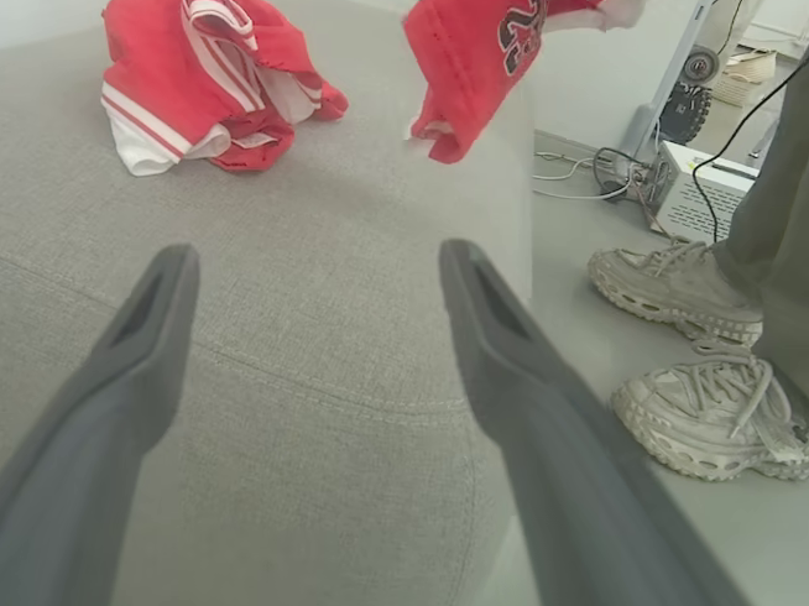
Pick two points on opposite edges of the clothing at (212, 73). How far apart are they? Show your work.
True size ≈ 14.1 cm
Edges: (104, 78), (313, 69)
Size in the image = √((313 - 104)² + (78 - 69)²) = 209 px
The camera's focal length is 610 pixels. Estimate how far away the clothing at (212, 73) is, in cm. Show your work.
Depth = focal length × true size / size in the image = 610 × 14.1 / 209 = 41.2 cm
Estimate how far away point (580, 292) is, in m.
1.10
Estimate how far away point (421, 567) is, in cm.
30.5
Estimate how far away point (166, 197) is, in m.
0.37
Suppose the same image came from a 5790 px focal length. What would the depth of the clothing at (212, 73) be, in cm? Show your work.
Depth = focal length × true size / size in the image = 5790 × 14.1 / 209 = 390.6 cm
